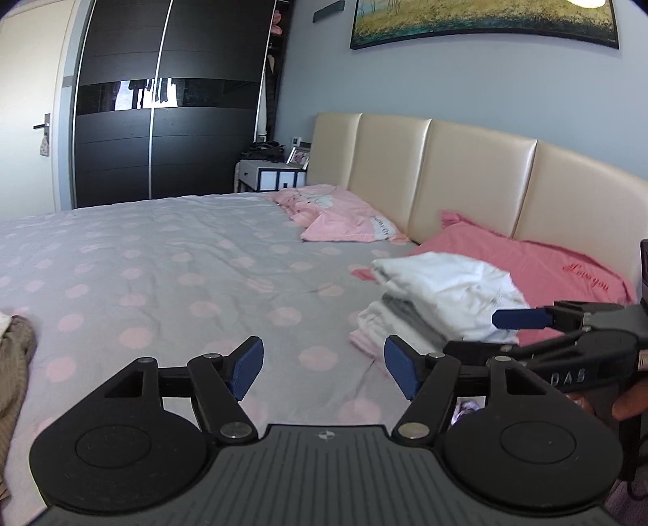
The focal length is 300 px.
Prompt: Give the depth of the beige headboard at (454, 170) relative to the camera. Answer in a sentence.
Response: The estimated depth of the beige headboard at (454, 170) from the camera is 1.005 m.

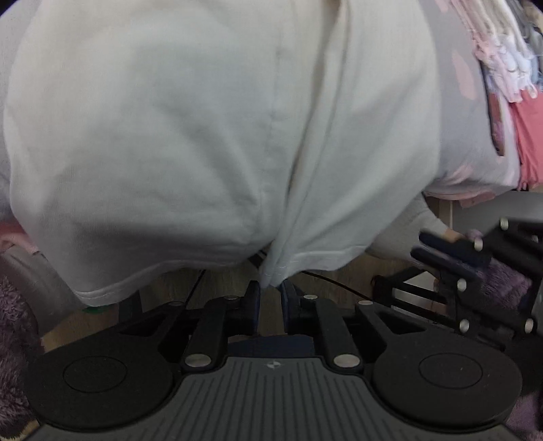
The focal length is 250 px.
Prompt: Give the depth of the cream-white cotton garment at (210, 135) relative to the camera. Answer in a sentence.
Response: The estimated depth of the cream-white cotton garment at (210, 135) from the camera is 0.080 m.

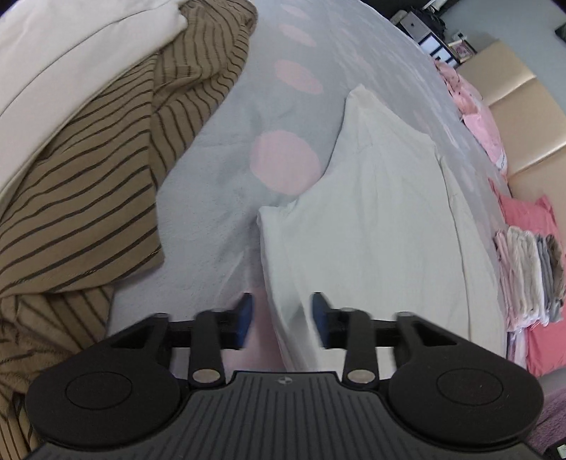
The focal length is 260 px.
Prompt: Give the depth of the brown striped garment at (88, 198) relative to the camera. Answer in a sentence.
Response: The estimated depth of the brown striped garment at (88, 198) from the camera is 0.127 m.

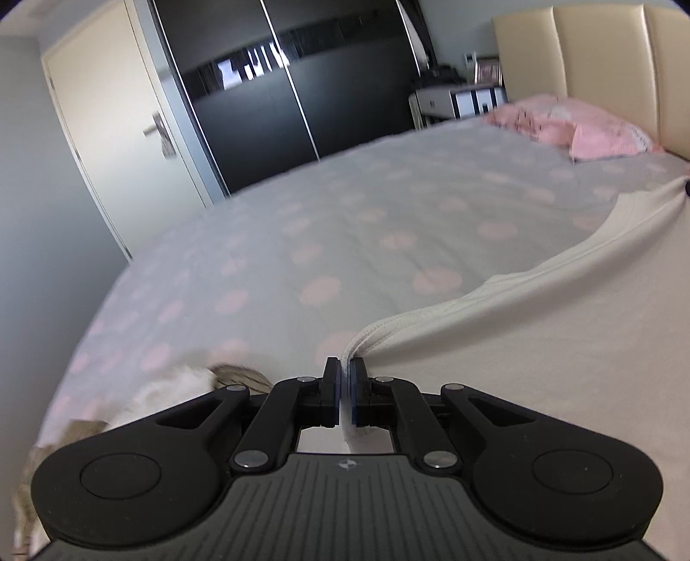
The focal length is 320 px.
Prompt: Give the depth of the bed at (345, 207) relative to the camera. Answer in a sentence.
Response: The estimated depth of the bed at (345, 207) from the camera is 0.786 m.

